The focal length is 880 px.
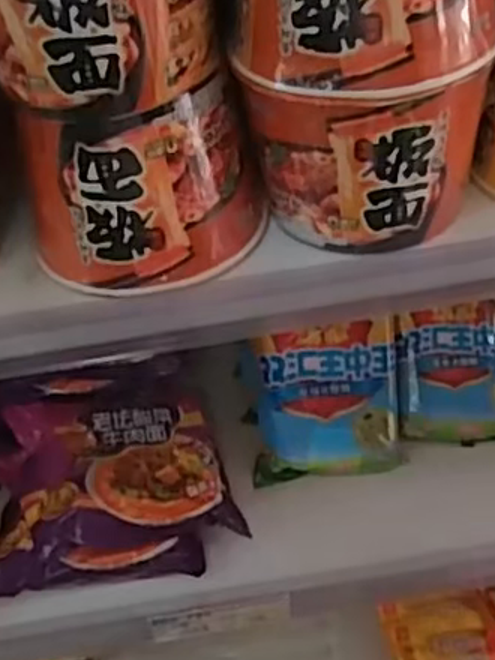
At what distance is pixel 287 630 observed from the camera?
963 millimetres

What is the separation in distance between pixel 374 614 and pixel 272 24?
711 mm

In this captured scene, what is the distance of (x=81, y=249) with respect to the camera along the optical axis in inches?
19.02

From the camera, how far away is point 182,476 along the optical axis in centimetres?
69.7

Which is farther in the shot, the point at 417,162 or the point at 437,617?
the point at 437,617

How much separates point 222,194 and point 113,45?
0.12 meters

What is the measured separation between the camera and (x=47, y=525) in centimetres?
65.9

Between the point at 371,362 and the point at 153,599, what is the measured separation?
25.1 cm

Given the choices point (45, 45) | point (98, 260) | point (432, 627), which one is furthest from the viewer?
point (432, 627)

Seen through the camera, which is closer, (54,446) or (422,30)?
(422,30)

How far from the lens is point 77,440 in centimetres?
70.6

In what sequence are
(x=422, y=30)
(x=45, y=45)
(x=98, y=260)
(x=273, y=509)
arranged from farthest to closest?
(x=273, y=509) > (x=98, y=260) > (x=422, y=30) > (x=45, y=45)

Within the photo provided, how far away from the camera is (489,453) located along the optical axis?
77.0cm

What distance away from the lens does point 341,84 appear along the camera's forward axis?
411 mm

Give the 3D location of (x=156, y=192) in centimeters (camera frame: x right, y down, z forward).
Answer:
(-4.8, -7.3, 46.1)

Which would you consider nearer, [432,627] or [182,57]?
[182,57]

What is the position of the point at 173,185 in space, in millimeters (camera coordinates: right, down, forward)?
(-39, -77, 462)

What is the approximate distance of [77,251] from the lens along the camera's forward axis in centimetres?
49.1

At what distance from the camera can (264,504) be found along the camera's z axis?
73.5 centimetres

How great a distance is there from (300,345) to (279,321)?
0.03 m

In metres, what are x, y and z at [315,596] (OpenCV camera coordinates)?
(0.073, 0.284, 0.970)

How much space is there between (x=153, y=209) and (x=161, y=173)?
0.02 meters
